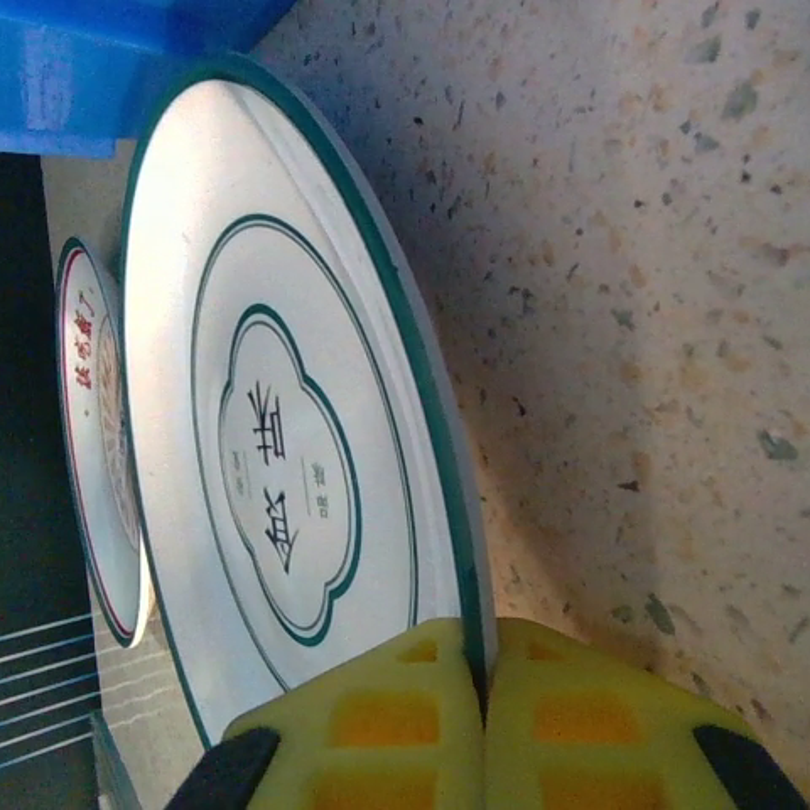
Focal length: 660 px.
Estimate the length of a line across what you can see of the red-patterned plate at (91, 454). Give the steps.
Actual size ~ 17.6 cm
Opposite edges: (76, 238), (123, 647)
Size in the image = sqrt((123 - 76)**2 + (647 - 238)**2) = 412 px
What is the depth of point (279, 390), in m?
0.15
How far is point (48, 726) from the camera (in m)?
0.57
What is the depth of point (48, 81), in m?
0.16
